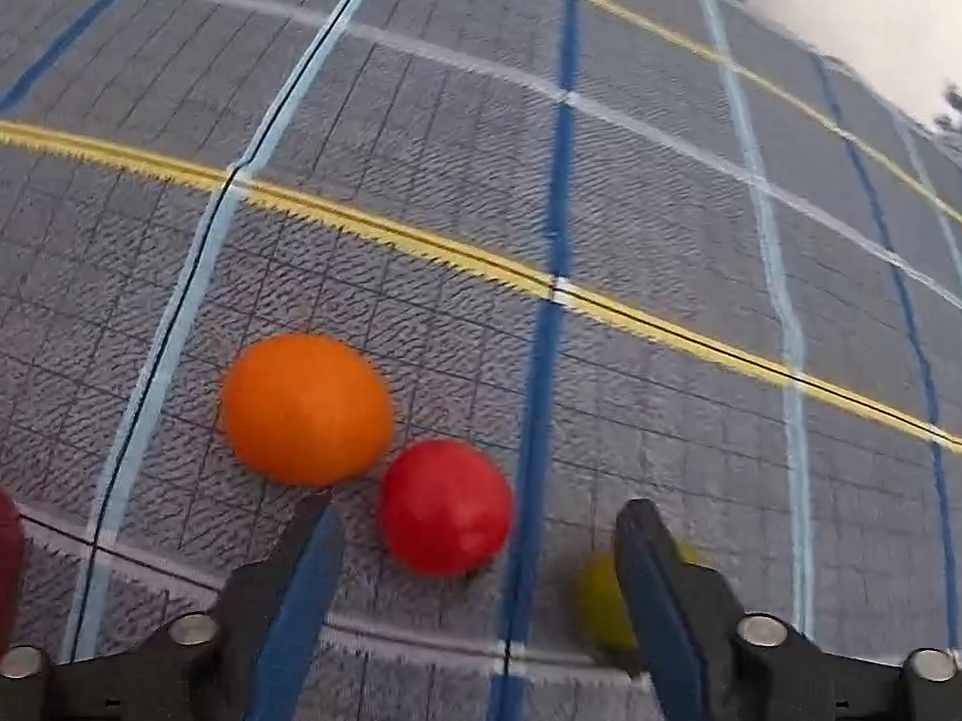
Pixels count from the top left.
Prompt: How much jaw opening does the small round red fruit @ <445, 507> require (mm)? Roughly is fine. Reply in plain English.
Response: I'd estimate 30mm.

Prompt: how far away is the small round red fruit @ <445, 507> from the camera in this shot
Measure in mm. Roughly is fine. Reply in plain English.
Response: It's roughly 129mm from the lens.

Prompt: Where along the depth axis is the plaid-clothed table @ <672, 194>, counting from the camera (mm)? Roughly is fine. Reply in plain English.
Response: Close to 239mm.

